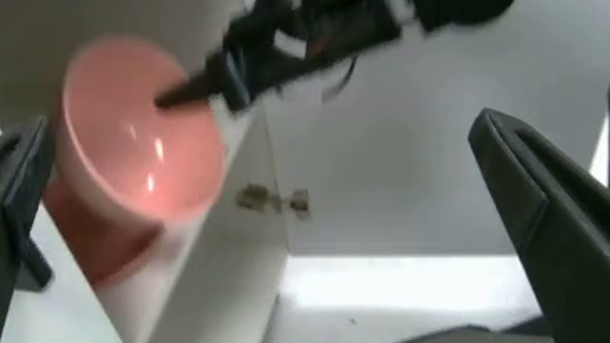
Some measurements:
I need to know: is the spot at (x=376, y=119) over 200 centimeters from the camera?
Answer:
Nope
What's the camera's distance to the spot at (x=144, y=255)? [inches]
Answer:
18.3 inches
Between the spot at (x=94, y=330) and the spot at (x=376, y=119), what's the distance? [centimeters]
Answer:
45.7 centimeters
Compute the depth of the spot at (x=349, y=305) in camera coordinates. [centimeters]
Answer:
90.6 centimeters
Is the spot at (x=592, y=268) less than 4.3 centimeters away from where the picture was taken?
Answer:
Nope
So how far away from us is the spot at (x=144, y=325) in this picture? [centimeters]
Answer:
42.7 centimeters
